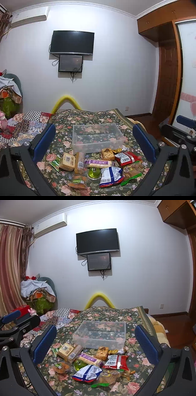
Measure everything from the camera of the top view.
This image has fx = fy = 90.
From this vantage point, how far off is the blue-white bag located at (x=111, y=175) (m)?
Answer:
About 0.230 m.
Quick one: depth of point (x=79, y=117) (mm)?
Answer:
About 735 mm.
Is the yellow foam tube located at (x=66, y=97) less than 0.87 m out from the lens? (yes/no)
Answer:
No.
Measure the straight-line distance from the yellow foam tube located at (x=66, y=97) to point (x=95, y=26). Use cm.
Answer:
About 144.8 cm.
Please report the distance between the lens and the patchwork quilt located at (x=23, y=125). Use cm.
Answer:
About 72.9 cm.
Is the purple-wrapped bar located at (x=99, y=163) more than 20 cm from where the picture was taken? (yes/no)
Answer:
Yes.
